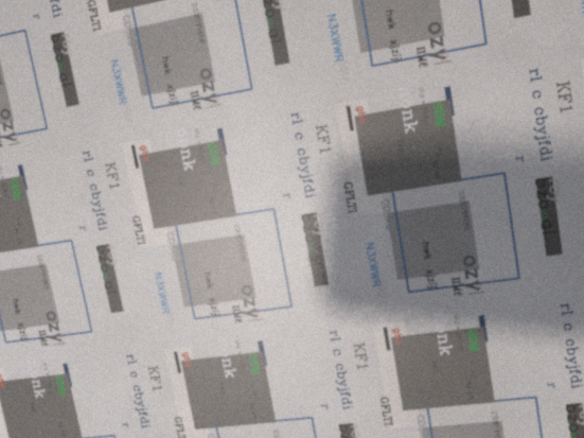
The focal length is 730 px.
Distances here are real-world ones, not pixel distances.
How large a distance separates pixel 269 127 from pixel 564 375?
9.7 cm

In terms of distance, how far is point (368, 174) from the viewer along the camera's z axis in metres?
0.187

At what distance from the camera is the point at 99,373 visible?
0.208 meters

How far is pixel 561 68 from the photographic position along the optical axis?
176 millimetres

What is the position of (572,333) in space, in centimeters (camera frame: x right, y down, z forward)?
(7.0, 2.8, 18.6)

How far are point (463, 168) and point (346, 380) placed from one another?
0.209 feet

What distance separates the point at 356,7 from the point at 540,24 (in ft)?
0.142

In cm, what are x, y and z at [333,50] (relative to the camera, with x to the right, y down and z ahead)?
(1.0, -4.2, 18.2)

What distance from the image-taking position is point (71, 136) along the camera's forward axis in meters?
0.197

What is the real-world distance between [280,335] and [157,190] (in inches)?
2.01

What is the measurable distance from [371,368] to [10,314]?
104 mm

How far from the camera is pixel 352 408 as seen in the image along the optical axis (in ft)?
0.652

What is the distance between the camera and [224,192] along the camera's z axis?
0.633 ft

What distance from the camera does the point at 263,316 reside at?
198 mm

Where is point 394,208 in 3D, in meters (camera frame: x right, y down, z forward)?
(0.026, -0.003, 0.187)

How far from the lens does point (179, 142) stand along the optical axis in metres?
0.192

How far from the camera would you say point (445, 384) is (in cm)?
19.4
